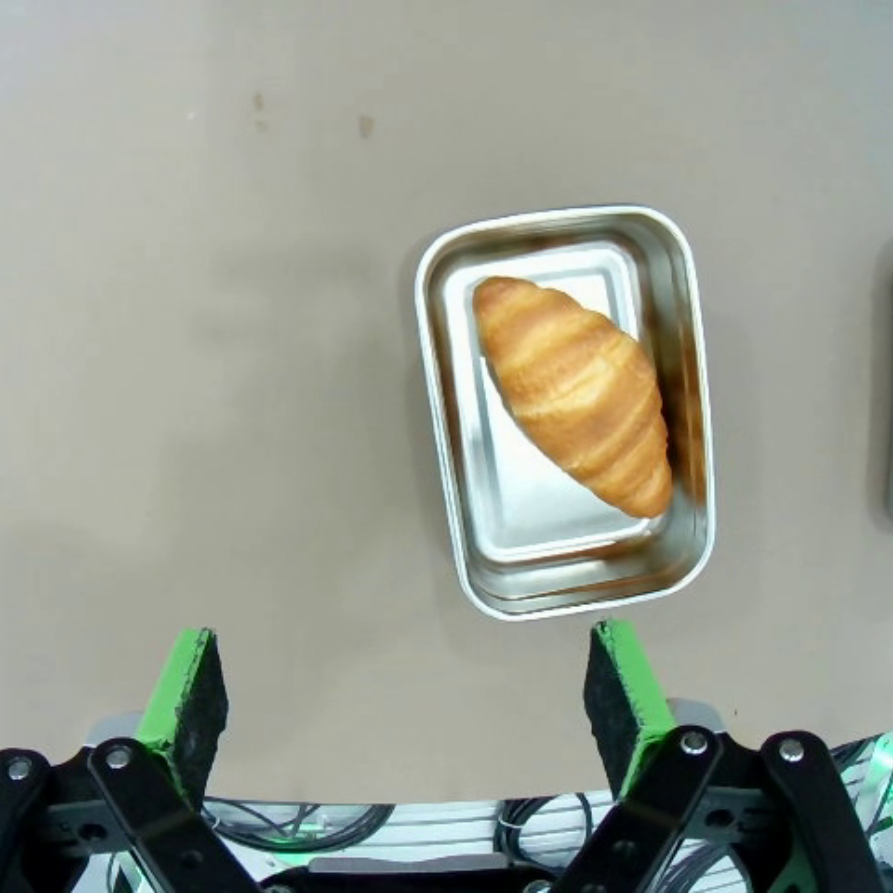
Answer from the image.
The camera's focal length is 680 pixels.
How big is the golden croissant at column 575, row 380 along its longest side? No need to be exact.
around 12 cm
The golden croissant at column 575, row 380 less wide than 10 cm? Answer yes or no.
yes
